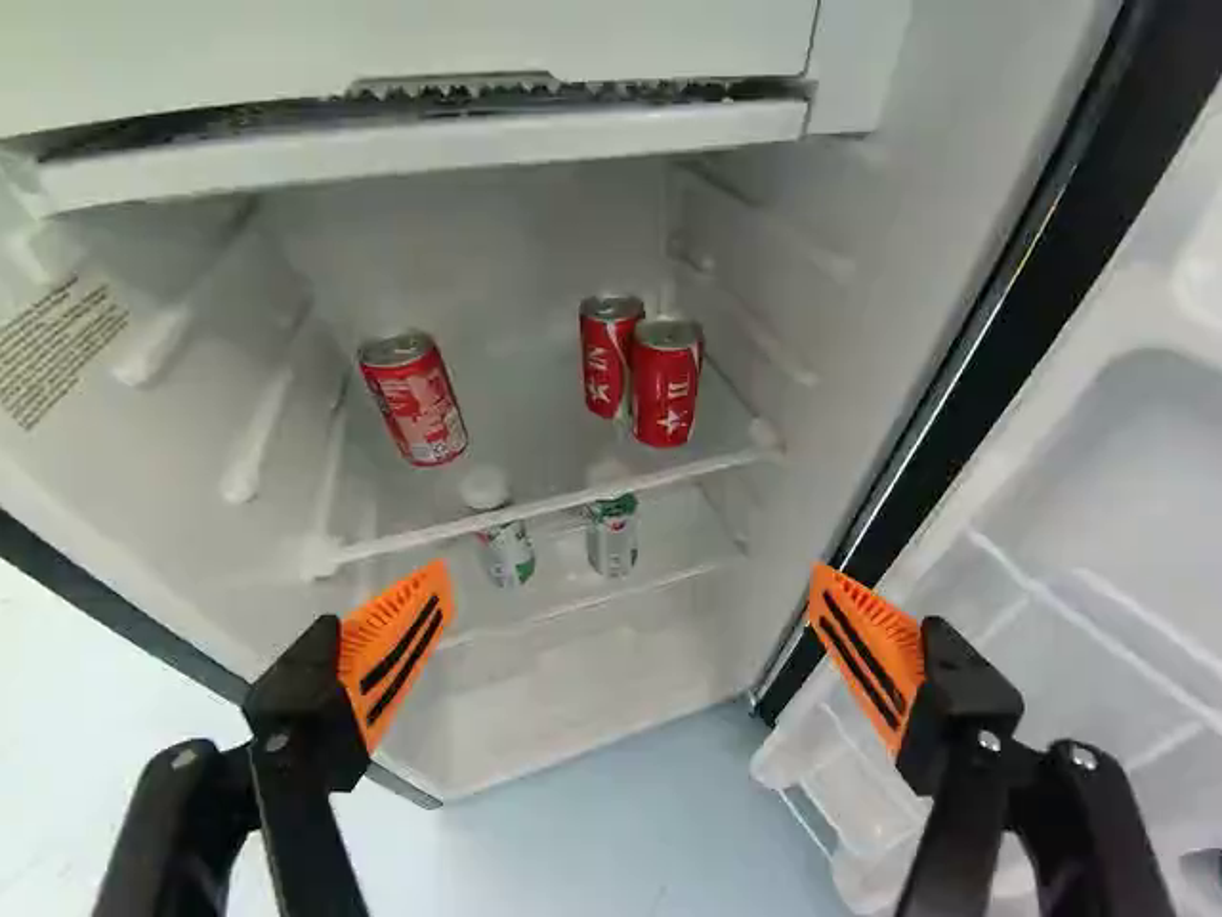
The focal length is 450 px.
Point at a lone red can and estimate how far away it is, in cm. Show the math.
Position in the image: (415, 400)
Opposite edges: (389, 339), (448, 461)
Size in pixels = √((448 - 389)² + (461 - 339)²) = 136 px
Physical size ≈ 10.6 cm
Depth = focal length · physical size / size in pixels = 450 · 10.6 / 136 = 35.1 cm
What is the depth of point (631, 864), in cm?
50.3
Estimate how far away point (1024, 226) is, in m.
0.203
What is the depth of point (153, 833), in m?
0.083
